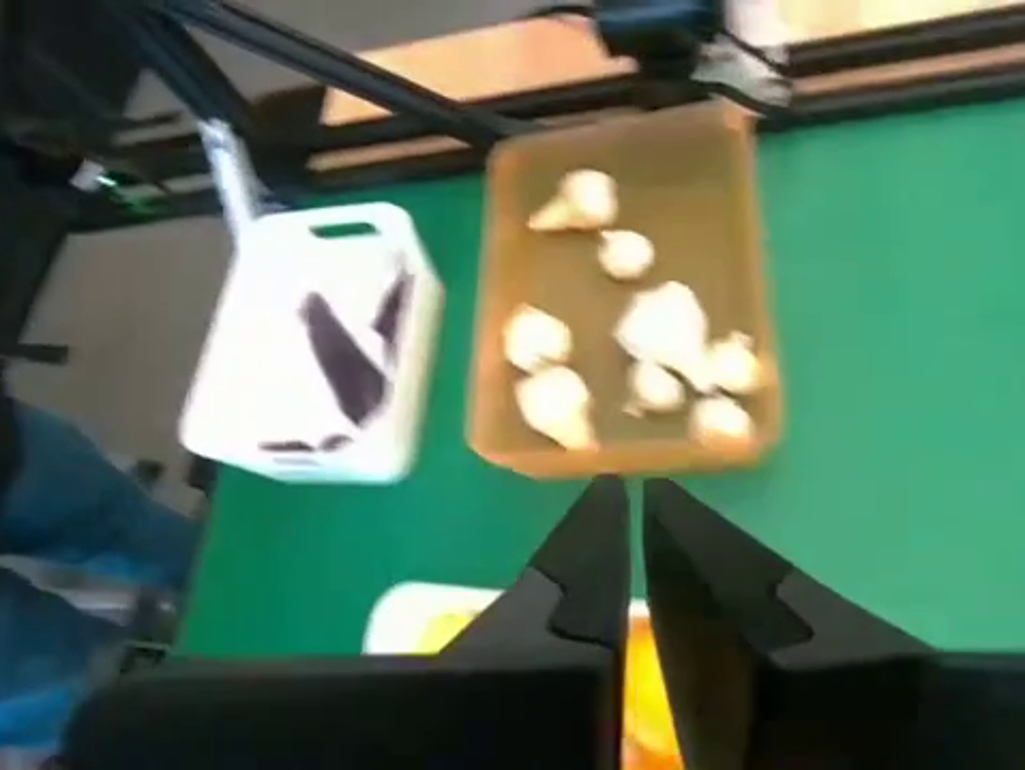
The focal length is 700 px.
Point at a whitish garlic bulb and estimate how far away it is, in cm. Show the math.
Position in the image: (582, 206)
Endpoints: (572, 172), (572, 228)
Apparent size = 228 - 172 = 56 px
Real size ≈ 4.3 cm
Distance from the camera = focal length * real size / apparent size = 700 * 4.3 / 56 = 53.8 cm
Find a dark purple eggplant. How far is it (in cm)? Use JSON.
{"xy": [359, 385], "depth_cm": 47.3}
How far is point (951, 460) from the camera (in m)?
0.416
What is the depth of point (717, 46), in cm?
51.6
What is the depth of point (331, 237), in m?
0.557
